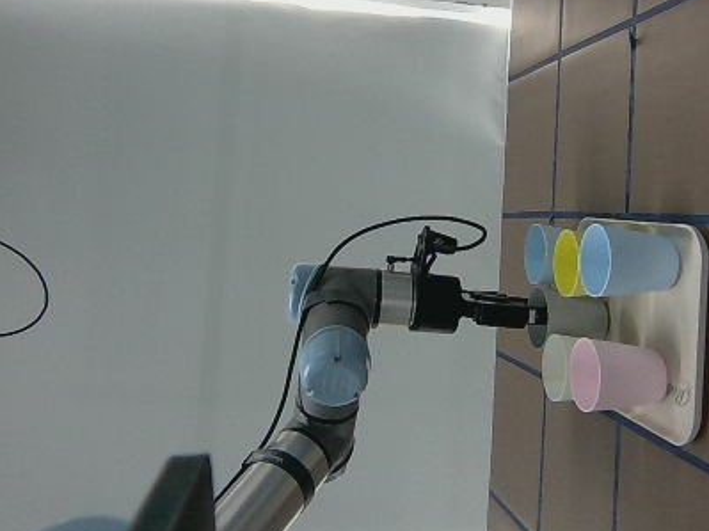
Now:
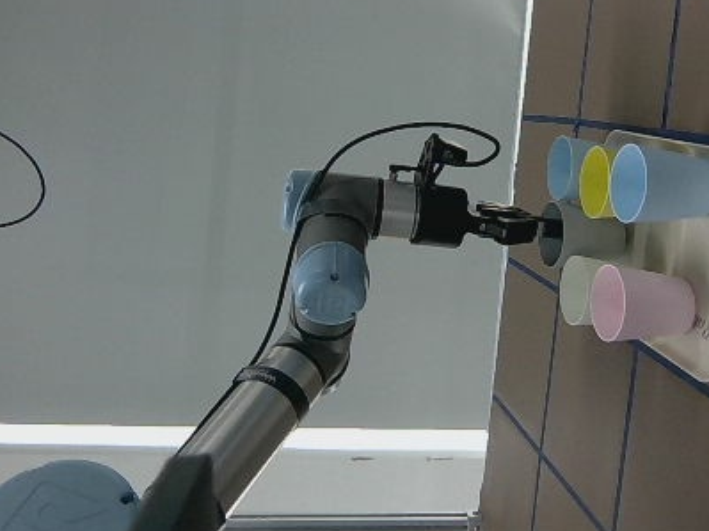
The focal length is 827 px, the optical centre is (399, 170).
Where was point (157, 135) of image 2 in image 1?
[153, 253]
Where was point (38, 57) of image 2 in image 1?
[38, 181]
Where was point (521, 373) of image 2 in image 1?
[514, 465]
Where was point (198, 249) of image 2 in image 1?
[193, 366]
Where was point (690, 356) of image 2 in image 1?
[666, 423]
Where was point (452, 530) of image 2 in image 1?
out of view
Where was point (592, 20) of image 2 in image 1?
[560, 120]
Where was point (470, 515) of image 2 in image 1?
out of view
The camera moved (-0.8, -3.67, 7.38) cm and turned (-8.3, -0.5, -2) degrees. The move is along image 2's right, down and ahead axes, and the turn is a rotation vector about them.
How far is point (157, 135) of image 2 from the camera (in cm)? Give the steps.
Match in image 1: (153, 253)
Lens distortion: small
With the camera's turn undone = (153, 253) rotated by (8.3, 0.5, 2) degrees = (161, 124)
Disparity in y = 124 − 135 = -11 px
Pixels from centre = 124 − 170 = -46 px
Depth = (focal length × move down − pixels from centre × move ahead) / disparity = (827 × (-3.67) − (-46) × 7.38) / (-11) = (-3035.09 − (-339.48)) / (-11) = -2695.61 / (-11) = 245.1 cm
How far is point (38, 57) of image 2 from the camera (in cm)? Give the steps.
Match in image 1: (38, 181)
Lens distortion: small
With the camera's turn undone = (38, 181) rotated by (8.3, 0.5, 2) degrees = (45, 48)
Disparity in y = 48 − 57 = -9 px, too small to triangulate
Estimated depth ≈ 237.4 cm
